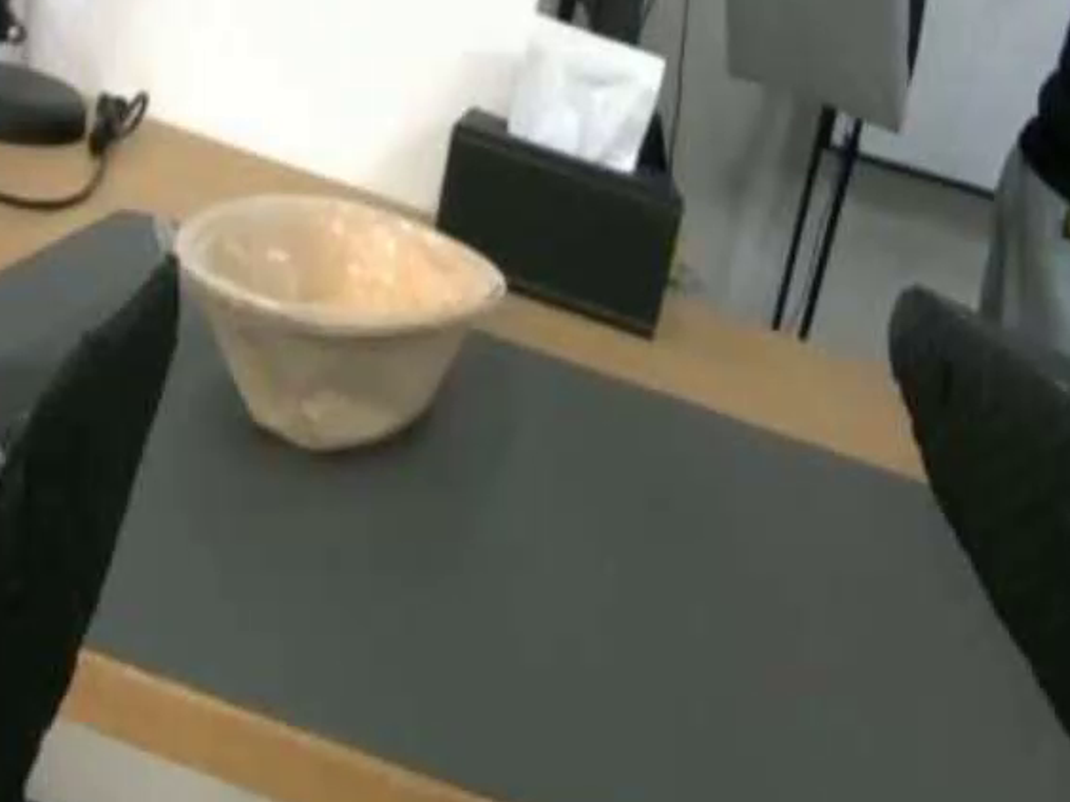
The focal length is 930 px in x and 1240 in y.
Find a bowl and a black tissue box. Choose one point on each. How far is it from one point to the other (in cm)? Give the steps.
Bowl: at (339, 356), depth ≈ 42.6 cm
Black tissue box: at (578, 232), depth ≈ 77.3 cm
Offset in the image plane ≈ 16.8 cm
Depth offset = 77.3 - 42.6 = 34.7 cm
Total distance = √(offset in the image plane² + depth offset²) = √(16.8² + 34.7²) = 38.6 cm
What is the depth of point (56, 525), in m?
0.095
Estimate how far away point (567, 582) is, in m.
0.432
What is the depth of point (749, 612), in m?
0.452
